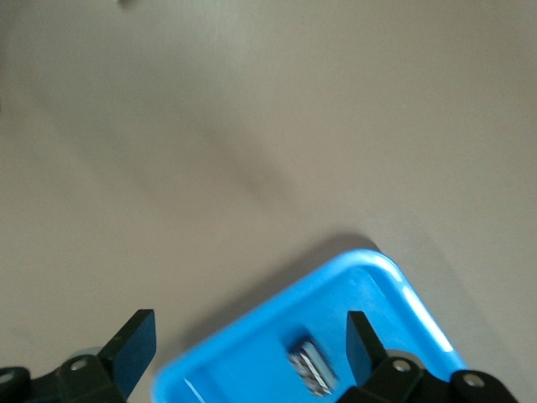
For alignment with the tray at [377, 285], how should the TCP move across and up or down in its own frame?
0.110 metres right and 0.025 metres down
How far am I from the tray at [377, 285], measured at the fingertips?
0.179 metres
